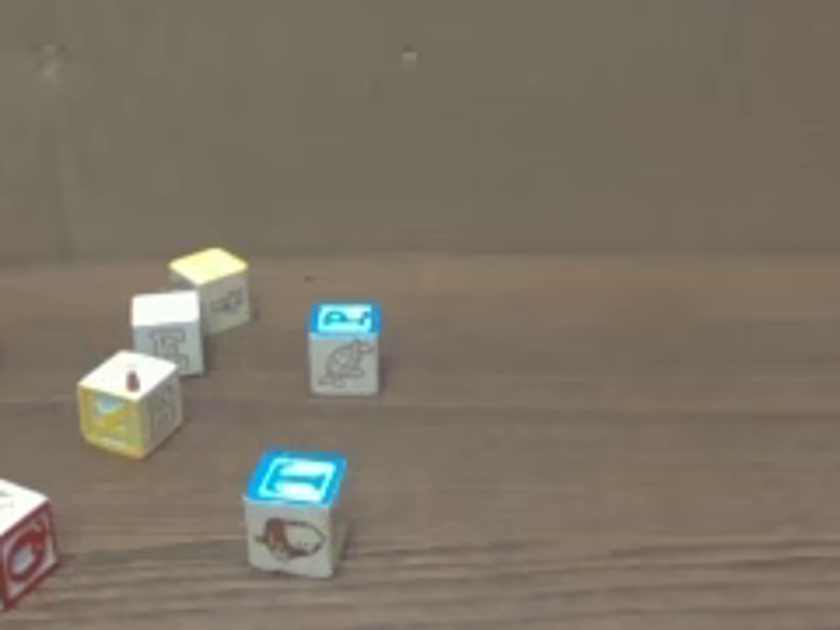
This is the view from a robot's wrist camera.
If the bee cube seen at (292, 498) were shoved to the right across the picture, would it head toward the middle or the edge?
the middle
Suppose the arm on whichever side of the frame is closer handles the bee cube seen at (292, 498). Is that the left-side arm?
yes
